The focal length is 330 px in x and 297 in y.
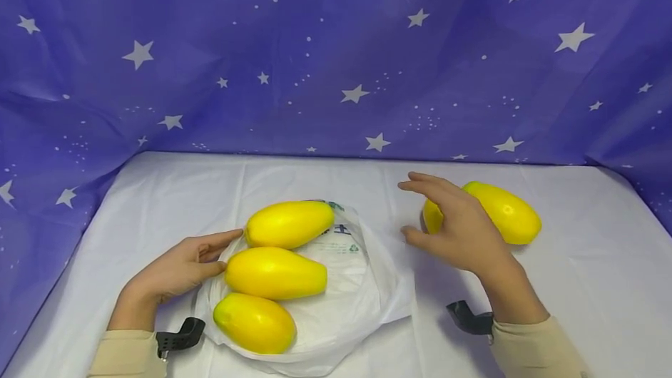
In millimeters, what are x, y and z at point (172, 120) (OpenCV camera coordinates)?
(-310, -143, 616)

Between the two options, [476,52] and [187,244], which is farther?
[476,52]

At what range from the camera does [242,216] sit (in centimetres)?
58.2

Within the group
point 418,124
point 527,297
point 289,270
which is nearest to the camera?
point 527,297

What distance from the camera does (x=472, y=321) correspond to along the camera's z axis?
0.422 m

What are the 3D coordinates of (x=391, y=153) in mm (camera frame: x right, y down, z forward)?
(108, -77, 668)

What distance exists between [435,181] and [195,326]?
364mm

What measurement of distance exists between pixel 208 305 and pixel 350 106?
400mm

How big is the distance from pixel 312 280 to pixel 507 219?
31.3cm

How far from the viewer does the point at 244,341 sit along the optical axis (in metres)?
0.394

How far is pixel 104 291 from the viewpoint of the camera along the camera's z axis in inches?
18.43

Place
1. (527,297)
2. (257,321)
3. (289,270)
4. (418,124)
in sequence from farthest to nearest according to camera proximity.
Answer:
(418,124)
(289,270)
(257,321)
(527,297)

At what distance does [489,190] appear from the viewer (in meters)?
0.575

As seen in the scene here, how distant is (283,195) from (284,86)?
21.5cm

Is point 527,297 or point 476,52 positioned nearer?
point 527,297

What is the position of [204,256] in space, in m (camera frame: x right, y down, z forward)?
(-0.187, 0.107, 0.465)

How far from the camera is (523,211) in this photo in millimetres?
536

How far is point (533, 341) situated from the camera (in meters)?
0.343

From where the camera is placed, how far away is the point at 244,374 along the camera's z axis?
413mm

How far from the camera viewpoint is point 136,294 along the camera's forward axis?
36.8 centimetres

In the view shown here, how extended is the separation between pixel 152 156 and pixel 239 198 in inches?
8.52

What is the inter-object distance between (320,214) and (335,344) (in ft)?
0.681
